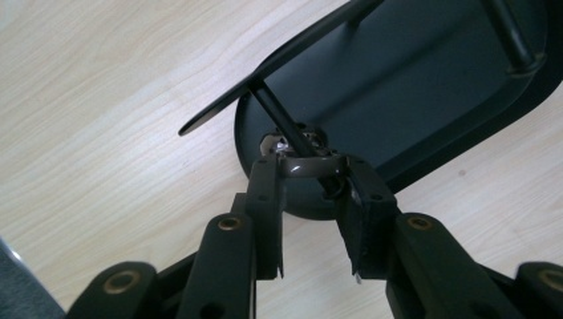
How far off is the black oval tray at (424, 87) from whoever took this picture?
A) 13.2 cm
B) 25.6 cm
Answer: B
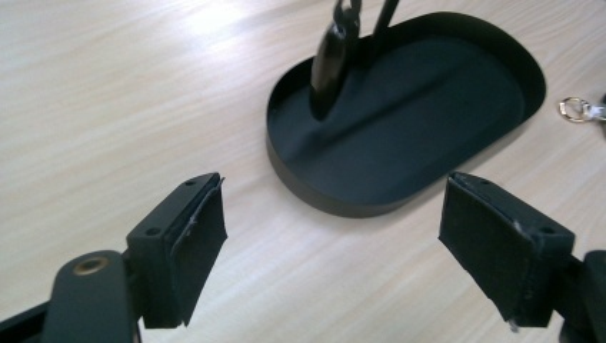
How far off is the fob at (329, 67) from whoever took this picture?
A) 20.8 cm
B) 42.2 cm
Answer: A
